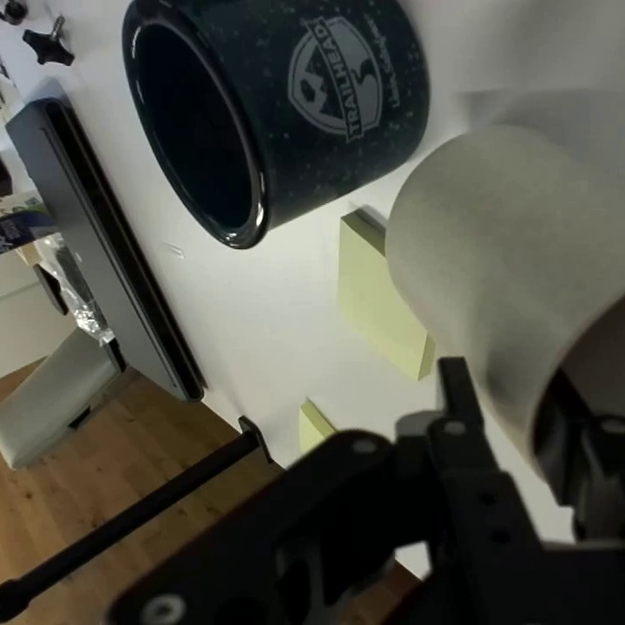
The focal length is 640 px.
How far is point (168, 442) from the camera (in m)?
2.867
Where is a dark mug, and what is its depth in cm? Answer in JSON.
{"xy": [286, 112], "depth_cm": 23.4}
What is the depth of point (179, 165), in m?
0.300
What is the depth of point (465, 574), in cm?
8.2
